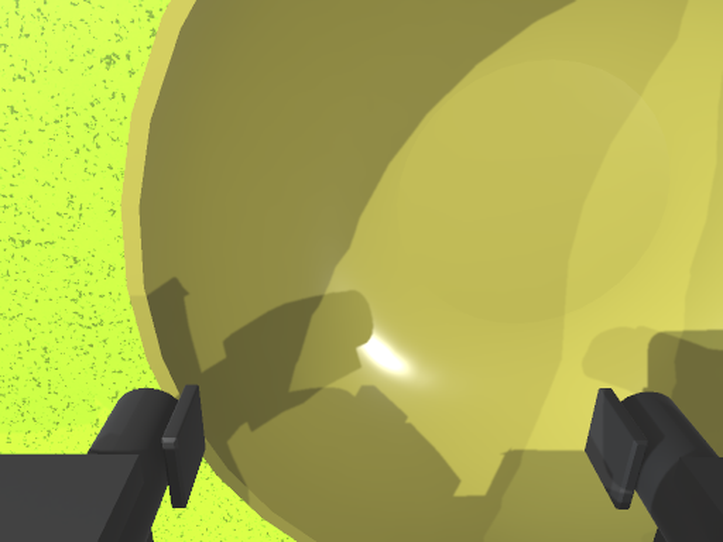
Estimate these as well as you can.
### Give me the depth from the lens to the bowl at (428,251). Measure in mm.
154

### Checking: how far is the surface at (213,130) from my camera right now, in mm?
113

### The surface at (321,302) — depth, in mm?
150

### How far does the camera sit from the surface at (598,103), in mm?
140

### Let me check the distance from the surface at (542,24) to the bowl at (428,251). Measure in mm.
60

